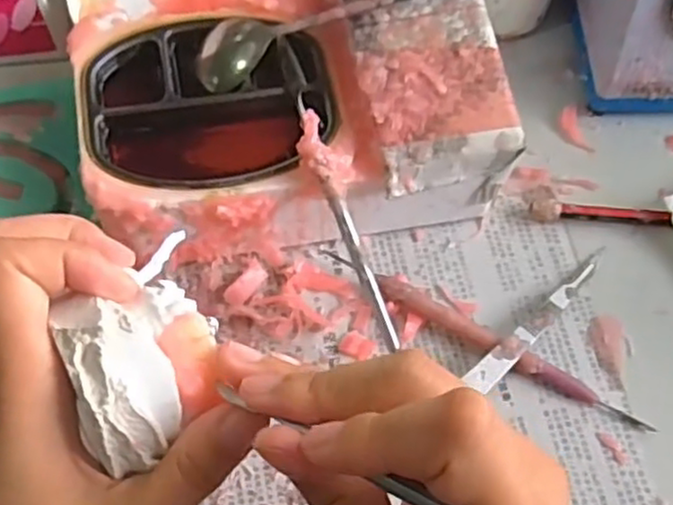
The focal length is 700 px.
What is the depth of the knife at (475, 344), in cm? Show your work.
Edges: (331, 251), (649, 432)
Physical span parallel to the image plane ≈ 17.2 cm
Span in pixels = sqrt((649 - 331)^2 + (432 - 251)^2) = 366 px
Depth = focal length * physical span / span in pixels = 700 * 17.2 / 366 = 32.9 cm
